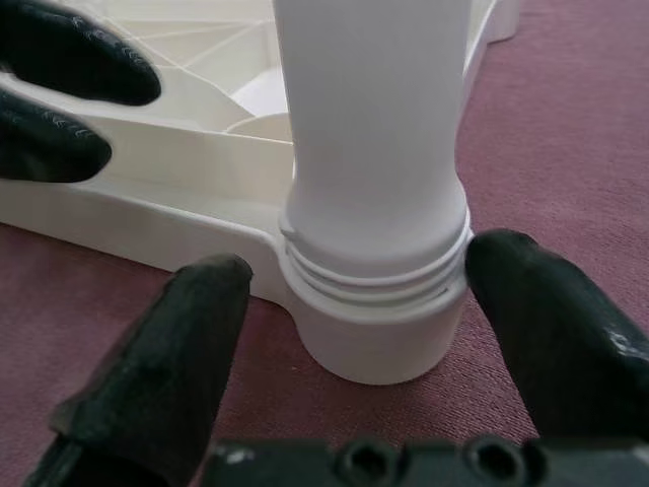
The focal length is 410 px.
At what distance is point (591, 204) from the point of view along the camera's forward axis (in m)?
0.17

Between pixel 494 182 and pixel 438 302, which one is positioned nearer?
pixel 438 302

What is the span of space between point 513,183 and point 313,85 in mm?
139

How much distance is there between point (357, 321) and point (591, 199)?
0.13 meters

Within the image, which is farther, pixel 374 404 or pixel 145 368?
pixel 374 404

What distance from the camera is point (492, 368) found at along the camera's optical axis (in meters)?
0.12

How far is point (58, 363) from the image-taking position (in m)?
0.14

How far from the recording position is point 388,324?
0.09 metres

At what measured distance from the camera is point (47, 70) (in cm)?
14.5

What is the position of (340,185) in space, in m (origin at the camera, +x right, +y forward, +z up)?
(0.003, 0.083, 0.010)

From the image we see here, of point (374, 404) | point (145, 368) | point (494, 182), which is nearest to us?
point (145, 368)

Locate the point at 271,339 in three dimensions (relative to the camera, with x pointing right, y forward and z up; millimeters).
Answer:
(-19, 138, -35)

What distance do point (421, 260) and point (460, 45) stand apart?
43 mm

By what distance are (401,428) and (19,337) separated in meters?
0.14

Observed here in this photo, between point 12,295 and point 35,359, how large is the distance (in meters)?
0.04

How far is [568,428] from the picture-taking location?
6.5cm

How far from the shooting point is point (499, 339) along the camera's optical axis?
0.284 feet

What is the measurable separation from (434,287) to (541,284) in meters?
0.03

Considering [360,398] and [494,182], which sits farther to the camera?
[494,182]

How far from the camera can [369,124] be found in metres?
0.07

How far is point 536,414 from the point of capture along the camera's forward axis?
2.90 inches

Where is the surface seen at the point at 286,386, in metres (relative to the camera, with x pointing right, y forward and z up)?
(-0.012, 0.127, -0.047)

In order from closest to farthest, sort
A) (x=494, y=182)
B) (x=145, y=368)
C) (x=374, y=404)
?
(x=145, y=368)
(x=374, y=404)
(x=494, y=182)
